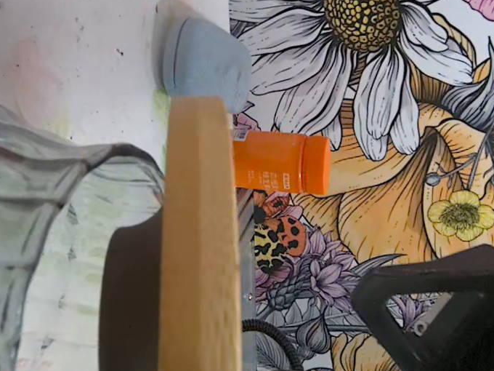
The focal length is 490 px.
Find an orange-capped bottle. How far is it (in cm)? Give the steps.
Position in the image: (282, 161)
Edges: (279, 191), (283, 133)
Span in pixels = √((283 − 279)² + (191 − 133)²) = 58 px
Actual span ≈ 5.1 cm
Distance from the camera = focal length × actual span / span in pixels = 490 × 5.1 / 58 = 43.1 cm
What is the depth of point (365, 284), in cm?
17.8
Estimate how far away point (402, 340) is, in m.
0.192
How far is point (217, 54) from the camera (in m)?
0.371
